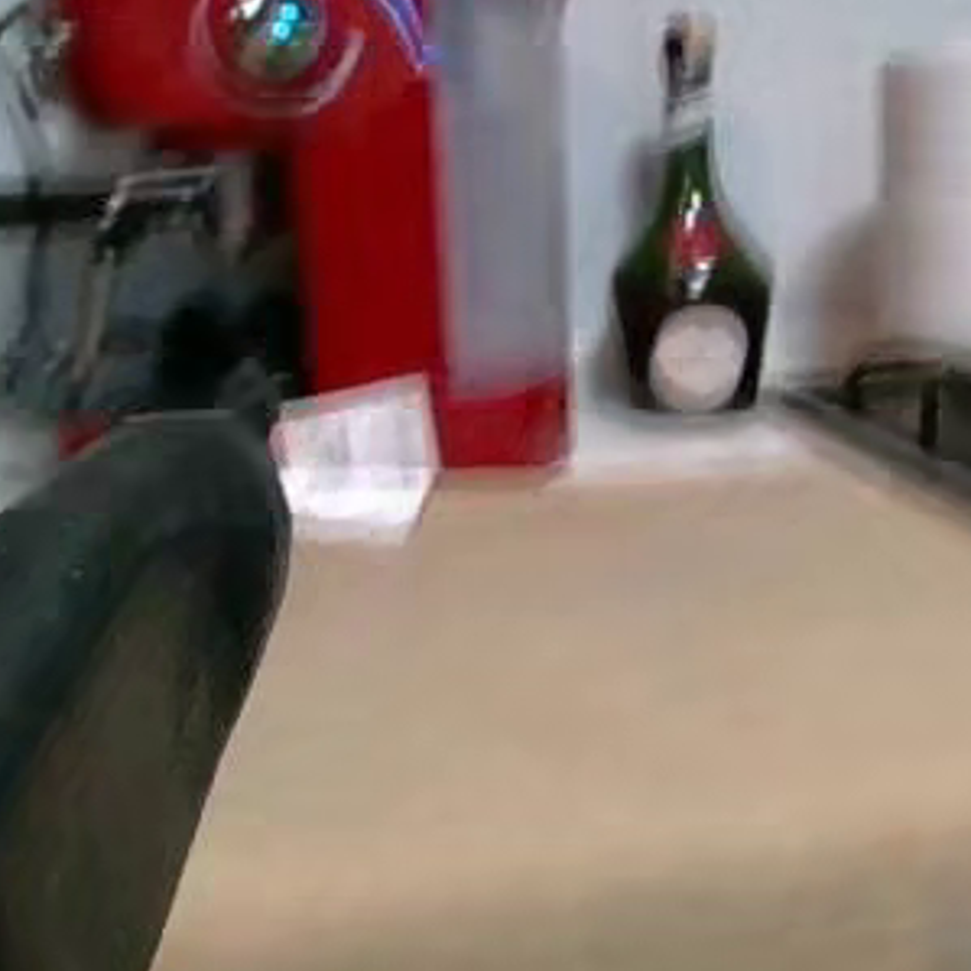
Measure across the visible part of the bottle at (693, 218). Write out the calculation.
Physical span ~ 23.6 cm
Endpoints: (693, 17), (693, 410)
Span in pixels = 410 - 17 = 393 px
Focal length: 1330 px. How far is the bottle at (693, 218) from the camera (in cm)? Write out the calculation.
Distance from the camera = focal length * physical span / span in pixels = 1330 * 23.6 / 393 = 79.9 cm
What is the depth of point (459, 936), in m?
0.31
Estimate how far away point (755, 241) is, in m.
0.92
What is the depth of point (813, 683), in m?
0.42
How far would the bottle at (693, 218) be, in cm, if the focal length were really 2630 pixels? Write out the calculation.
Distance from the camera = focal length * physical span / span in pixels = 2630 * 23.6 / 393 = 157.9 cm
